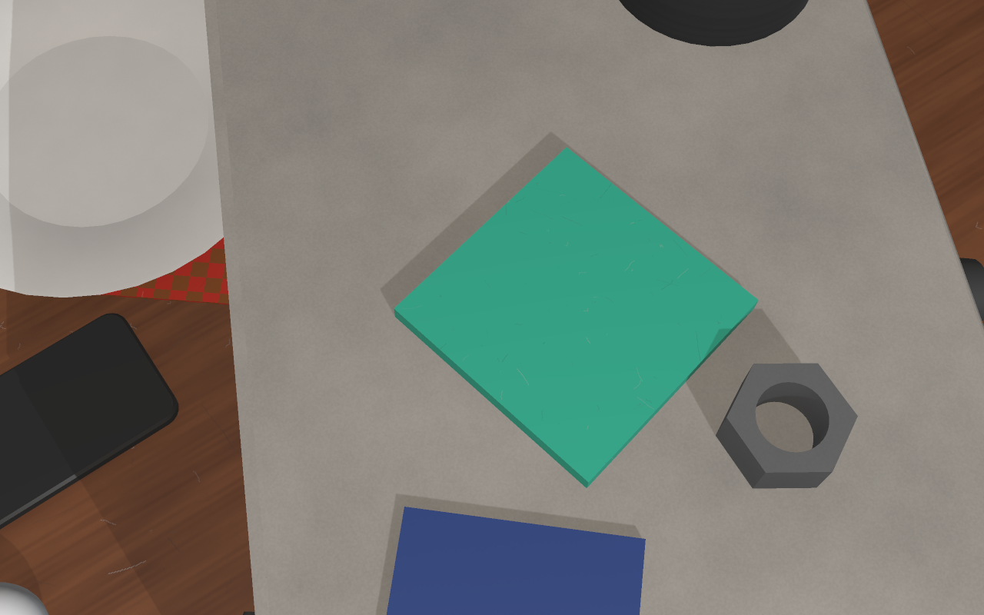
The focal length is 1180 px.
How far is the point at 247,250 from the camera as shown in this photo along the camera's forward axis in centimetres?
36.9

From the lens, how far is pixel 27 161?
67.8 cm

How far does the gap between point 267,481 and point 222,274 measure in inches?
13.14

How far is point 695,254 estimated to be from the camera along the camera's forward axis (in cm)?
36.4

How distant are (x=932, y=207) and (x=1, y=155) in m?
0.521

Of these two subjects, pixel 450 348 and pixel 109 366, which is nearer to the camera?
pixel 450 348

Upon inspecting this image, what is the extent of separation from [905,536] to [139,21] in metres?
0.555

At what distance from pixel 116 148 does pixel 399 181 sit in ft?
1.178

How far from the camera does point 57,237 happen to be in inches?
25.79

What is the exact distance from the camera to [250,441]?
0.345 metres

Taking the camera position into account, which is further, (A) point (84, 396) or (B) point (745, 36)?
(A) point (84, 396)

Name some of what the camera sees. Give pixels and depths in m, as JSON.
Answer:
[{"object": "tile", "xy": [576, 314], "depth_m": 0.355}]

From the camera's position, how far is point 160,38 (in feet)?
2.335

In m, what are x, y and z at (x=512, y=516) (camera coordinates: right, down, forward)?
(0.006, 0.060, 0.337)

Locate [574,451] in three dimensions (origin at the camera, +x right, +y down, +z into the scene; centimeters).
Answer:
(2.4, 4.1, 33.8)

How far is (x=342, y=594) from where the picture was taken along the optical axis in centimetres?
32.7

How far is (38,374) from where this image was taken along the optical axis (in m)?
0.623
